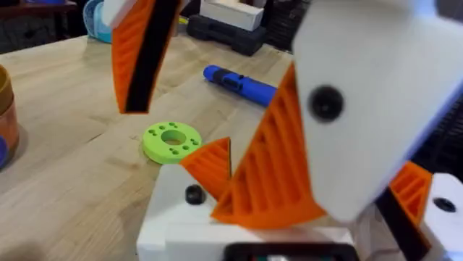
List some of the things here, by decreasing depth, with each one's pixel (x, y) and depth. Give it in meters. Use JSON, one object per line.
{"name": "white box", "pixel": [244, 17], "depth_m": 0.818}
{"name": "black plastic case", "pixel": [243, 41], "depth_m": 0.810}
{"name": "light blue container", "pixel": [95, 27], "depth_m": 0.655}
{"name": "blue flashlight", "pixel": [248, 88], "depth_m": 0.572}
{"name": "green plastic ring", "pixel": [163, 142], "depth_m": 0.385}

